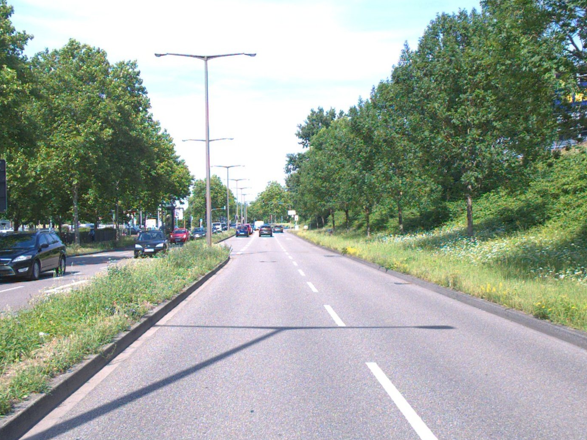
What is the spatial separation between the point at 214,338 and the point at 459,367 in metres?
3.57

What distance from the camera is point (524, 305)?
471 inches

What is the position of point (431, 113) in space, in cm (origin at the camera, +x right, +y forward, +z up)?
(527, 2641, 389)

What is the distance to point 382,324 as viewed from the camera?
1119 centimetres

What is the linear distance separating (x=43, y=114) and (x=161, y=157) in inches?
756

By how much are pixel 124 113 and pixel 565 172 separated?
3085 centimetres

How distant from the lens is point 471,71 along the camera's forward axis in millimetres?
15005

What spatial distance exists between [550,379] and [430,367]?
1.26 metres

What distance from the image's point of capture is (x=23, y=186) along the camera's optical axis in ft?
159

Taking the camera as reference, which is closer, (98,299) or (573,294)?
(98,299)

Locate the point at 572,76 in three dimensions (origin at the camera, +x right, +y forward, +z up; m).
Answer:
(5.99, 14.86, 2.93)

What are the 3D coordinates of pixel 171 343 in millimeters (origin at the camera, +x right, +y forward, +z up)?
(-1637, 9192, -1585)

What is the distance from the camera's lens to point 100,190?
59923 millimetres

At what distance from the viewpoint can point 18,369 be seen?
21.3 ft

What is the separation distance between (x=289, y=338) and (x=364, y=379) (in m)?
2.79

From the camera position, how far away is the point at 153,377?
709cm

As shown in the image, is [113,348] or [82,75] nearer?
[113,348]

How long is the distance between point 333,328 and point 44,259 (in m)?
14.7

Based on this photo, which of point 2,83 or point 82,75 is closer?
point 2,83

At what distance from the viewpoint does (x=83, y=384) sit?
21.7 ft

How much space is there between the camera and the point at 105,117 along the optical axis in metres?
49.9

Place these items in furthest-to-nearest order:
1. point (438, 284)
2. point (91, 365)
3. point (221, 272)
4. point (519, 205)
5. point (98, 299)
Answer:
1. point (519, 205)
2. point (221, 272)
3. point (438, 284)
4. point (98, 299)
5. point (91, 365)

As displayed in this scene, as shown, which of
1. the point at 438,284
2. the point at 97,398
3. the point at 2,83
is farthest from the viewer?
the point at 2,83
